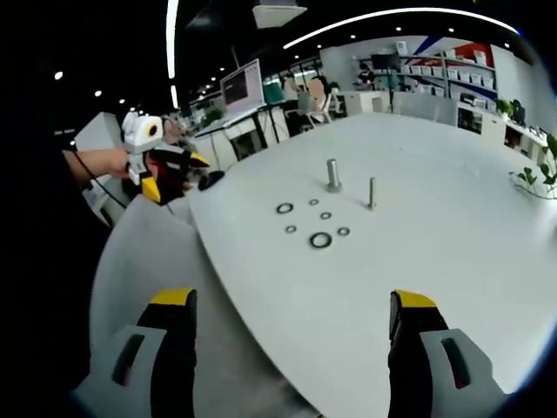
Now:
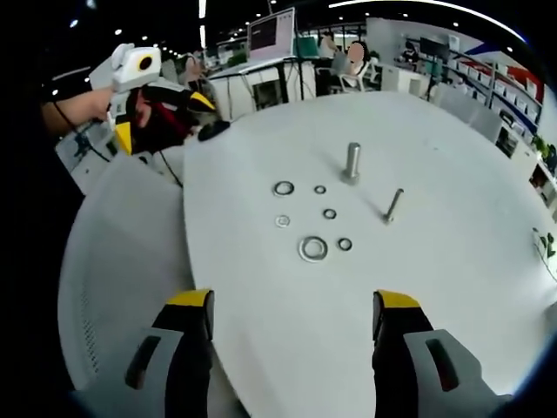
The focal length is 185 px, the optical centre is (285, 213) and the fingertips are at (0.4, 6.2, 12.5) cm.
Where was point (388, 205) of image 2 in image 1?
[368, 195]
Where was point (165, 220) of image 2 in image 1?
[188, 251]
